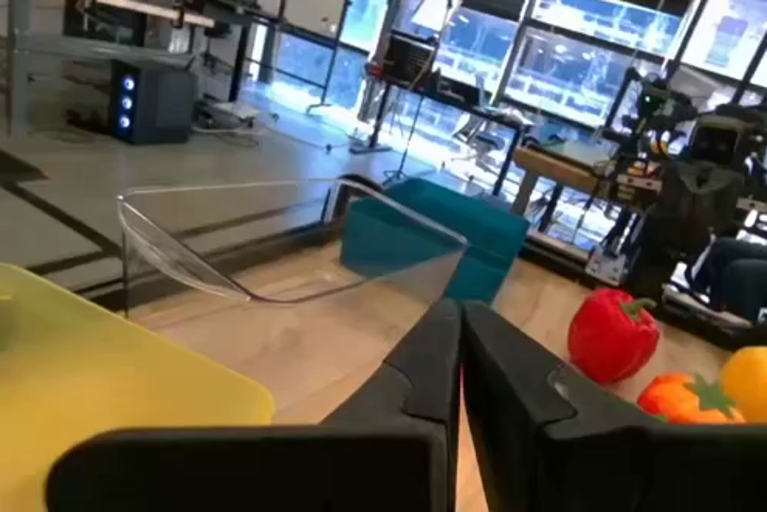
Based on this wrist cam shot, is the yellow basket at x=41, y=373 left of where the TCP is now? Write 1 for yes and 0 for no. -> 1
How much approach distance remains between the fingertips and the yellow basket in cm? Reply in plain English. -> Around 13.5 cm forward.
Wrist camera view: which way, up or down, to aim the gripper at the yellow basket? Reply in plain English. -> The answer is down.
